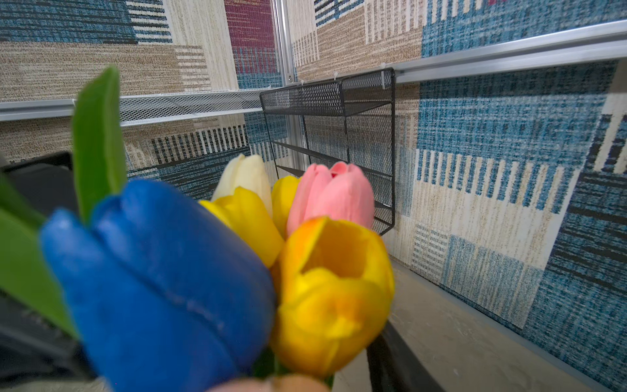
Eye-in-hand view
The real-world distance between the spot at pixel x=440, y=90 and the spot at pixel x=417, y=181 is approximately 16.1 cm.
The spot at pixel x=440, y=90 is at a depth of 37.1 cm.
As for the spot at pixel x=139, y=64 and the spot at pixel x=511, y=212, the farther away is the spot at pixel x=139, y=64.
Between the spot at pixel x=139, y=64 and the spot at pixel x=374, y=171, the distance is 59.1 cm.
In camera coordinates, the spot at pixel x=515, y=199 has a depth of 33.0 cm.
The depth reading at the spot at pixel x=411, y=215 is 48.4 cm.
